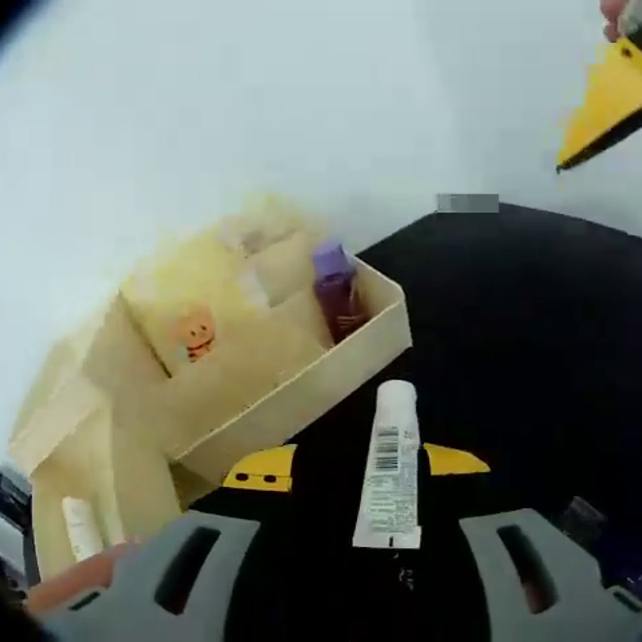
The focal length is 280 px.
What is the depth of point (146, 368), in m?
0.193
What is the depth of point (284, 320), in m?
0.243
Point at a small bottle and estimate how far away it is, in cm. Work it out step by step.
Position in the image: (336, 286)
Endpoints: (317, 296), (355, 285)
Size in pixels = √((355 - 317)² + (296 - 285)²) = 40 px
Physical size ≈ 3.1 cm
Depth = focal length × physical size / size in pixels = 280 × 3.1 / 40 = 21.7 cm
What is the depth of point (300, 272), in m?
0.286
